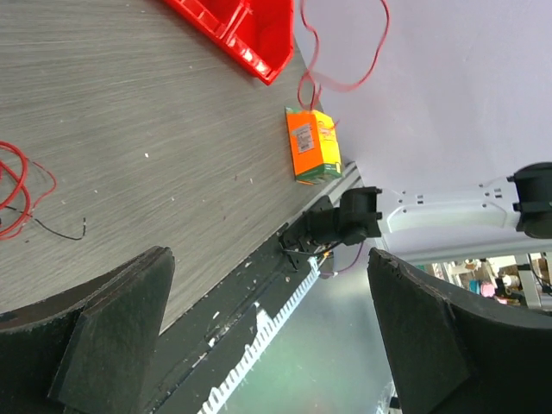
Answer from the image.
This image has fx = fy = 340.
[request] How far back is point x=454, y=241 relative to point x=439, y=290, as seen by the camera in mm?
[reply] around 737 mm
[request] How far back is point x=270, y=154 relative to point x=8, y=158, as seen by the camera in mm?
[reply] around 311 mm
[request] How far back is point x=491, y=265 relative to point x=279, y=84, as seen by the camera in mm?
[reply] around 572 mm
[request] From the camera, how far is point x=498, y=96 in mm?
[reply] around 677 mm
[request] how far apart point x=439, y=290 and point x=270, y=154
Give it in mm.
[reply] around 536 mm
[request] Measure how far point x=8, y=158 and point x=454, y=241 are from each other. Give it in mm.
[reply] around 868 mm
